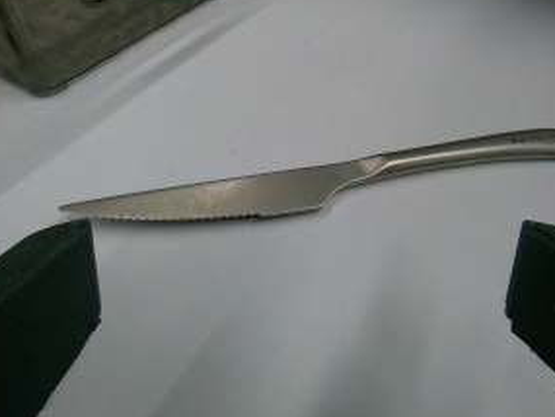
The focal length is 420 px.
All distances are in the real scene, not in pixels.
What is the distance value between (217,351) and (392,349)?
0.053 meters

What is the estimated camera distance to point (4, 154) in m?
0.169

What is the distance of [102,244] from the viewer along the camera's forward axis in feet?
0.475

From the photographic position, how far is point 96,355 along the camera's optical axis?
0.392 ft

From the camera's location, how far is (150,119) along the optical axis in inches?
7.48

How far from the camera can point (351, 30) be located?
0.262m

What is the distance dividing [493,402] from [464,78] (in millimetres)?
175

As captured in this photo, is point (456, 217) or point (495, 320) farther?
point (456, 217)

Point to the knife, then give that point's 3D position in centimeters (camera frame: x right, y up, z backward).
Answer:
(320, 182), at (1.7, 1.0, -16.8)

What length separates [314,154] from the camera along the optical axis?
18.4 centimetres

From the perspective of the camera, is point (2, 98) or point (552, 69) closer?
point (2, 98)

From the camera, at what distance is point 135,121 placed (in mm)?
189

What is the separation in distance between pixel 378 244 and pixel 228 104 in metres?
0.100

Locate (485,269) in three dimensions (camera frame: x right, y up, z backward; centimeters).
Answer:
(7.4, -2.2, -15.2)

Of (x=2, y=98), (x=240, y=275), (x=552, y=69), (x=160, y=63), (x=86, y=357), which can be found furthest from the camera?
(x=552, y=69)

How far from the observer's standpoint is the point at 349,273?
0.477 feet

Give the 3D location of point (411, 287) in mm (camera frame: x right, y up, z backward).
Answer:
(45, -27, -144)

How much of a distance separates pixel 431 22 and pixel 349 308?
0.224 m
